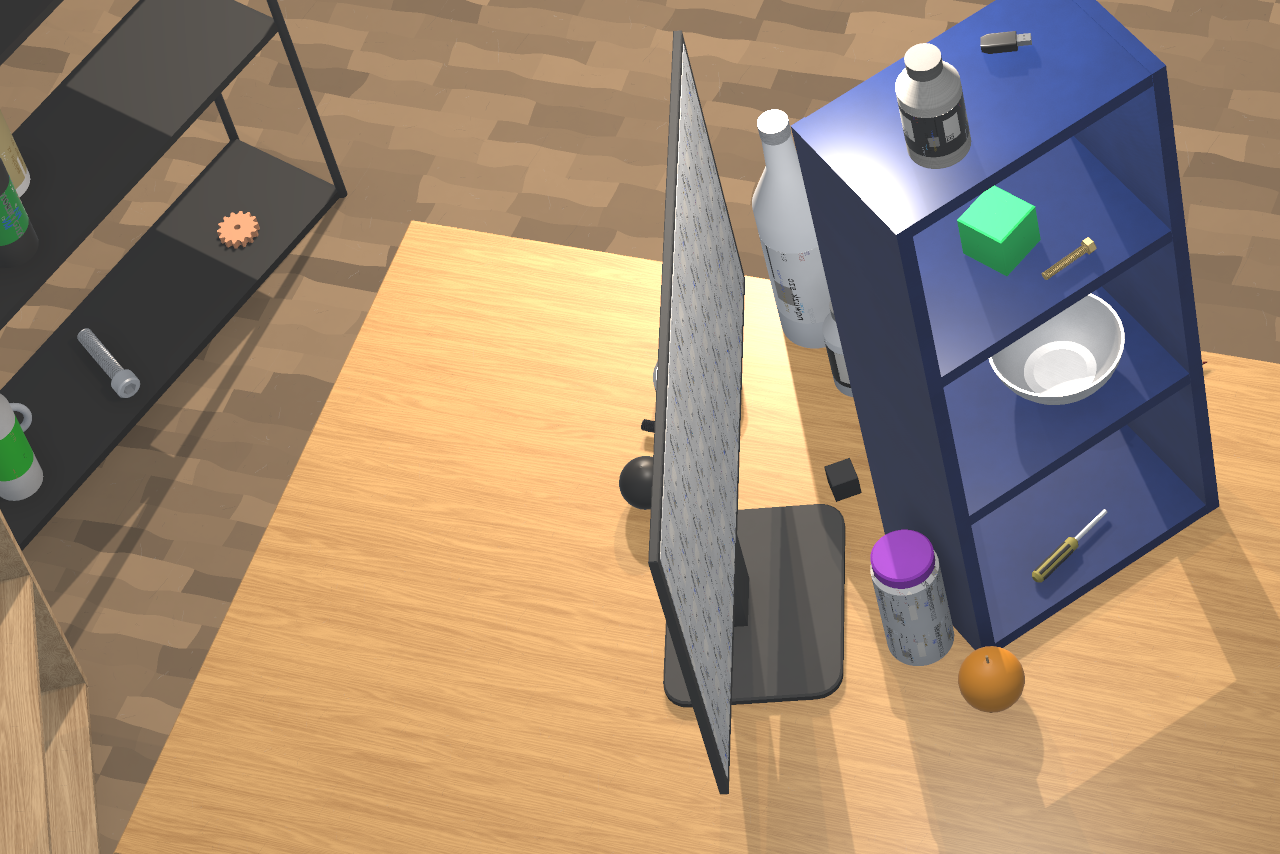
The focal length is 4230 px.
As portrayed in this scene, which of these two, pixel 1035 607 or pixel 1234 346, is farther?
pixel 1234 346

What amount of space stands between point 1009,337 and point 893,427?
186 mm

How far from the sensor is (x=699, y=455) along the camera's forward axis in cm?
370.6

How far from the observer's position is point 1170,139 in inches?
140.19

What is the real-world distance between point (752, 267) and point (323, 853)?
1.37 metres

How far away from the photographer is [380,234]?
5232 mm

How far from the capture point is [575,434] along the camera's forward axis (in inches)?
164.29

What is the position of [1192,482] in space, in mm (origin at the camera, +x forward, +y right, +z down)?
(3968, 519, 52)

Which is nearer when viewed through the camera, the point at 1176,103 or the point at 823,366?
the point at 823,366

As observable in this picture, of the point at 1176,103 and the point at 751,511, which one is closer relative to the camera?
the point at 751,511

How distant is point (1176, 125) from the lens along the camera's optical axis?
5107mm

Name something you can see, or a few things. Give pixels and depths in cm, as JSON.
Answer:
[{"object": "jar", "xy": [911, 598], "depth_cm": 384.2}, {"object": "cube", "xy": [999, 230], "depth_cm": 362.0}]

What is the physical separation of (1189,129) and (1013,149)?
167.7 cm

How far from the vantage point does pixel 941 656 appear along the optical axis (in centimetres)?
392.8

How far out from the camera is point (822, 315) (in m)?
4.14

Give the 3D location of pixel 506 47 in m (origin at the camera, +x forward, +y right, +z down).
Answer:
(5.383, -0.170, -0.483)

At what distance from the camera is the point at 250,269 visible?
5219 mm

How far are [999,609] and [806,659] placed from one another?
0.610ft
